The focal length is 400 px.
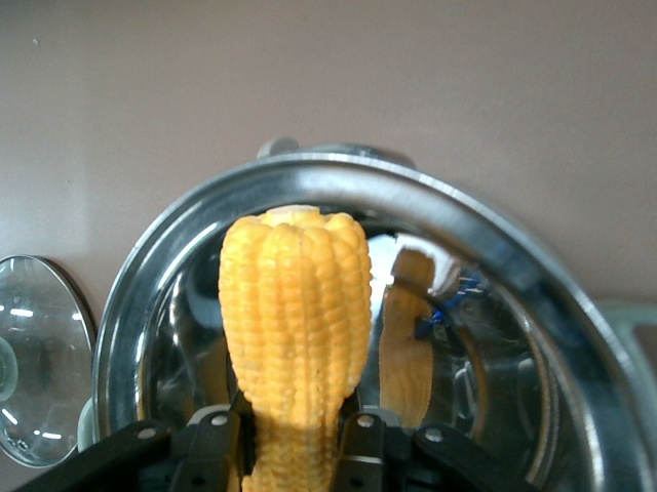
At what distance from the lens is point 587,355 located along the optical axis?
11.8cm

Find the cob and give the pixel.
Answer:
[296, 338]

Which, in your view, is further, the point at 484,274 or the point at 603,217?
the point at 603,217

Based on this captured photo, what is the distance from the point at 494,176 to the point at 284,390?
0.641 feet

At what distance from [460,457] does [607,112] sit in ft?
0.715

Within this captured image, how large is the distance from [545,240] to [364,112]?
14.7cm

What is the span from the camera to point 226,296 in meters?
0.115

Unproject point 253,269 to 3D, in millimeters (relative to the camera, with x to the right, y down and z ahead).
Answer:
(-22, 6, 110)

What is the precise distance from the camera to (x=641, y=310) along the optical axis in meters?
0.218

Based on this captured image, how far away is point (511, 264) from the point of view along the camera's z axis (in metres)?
0.130

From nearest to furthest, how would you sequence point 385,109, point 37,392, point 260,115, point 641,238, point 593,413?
point 593,413 → point 641,238 → point 385,109 → point 260,115 → point 37,392

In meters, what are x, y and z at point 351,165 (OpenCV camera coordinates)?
(0.008, -0.031, 0.150)

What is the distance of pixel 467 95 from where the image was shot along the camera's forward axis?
25.4 centimetres

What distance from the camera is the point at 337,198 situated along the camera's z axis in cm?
15.7

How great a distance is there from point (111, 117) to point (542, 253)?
412mm

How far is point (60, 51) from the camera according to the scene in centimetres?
42.3

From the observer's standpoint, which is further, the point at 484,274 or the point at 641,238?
the point at 641,238

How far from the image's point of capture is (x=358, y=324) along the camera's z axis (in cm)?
11.8
